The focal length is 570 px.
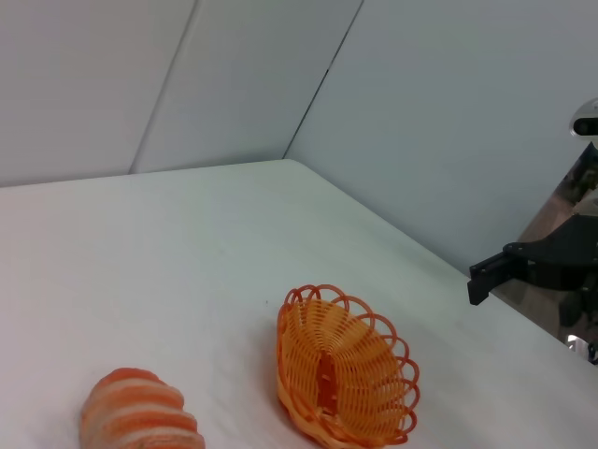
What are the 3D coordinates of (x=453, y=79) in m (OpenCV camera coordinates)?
(0.224, -0.206, 0.797)

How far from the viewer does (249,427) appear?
392mm

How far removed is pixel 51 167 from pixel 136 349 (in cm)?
22.4

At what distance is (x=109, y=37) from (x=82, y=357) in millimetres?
276

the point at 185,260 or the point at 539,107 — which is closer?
the point at 185,260

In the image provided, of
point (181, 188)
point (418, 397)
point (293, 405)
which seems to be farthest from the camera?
point (181, 188)

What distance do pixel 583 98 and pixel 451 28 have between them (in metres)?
0.20

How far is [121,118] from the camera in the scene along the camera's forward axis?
0.57 m

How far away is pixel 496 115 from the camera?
30.68 inches

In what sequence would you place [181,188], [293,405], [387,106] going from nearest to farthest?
1. [293,405]
2. [181,188]
3. [387,106]

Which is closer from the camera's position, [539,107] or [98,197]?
[98,197]

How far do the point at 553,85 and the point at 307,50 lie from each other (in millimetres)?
323

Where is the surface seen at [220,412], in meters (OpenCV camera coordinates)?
(-0.049, 0.127, 0.391)

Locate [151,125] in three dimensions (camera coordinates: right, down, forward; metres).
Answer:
(-0.151, -0.109, 0.613)

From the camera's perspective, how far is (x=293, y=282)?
587 mm

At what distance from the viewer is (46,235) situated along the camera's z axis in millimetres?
472

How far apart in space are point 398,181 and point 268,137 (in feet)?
0.69

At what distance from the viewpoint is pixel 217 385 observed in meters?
0.41

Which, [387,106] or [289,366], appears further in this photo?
[387,106]

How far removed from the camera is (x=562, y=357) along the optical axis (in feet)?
2.43

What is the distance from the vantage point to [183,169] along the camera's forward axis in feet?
2.33

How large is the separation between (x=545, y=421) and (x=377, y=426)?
254 millimetres

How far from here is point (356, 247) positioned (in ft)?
2.45
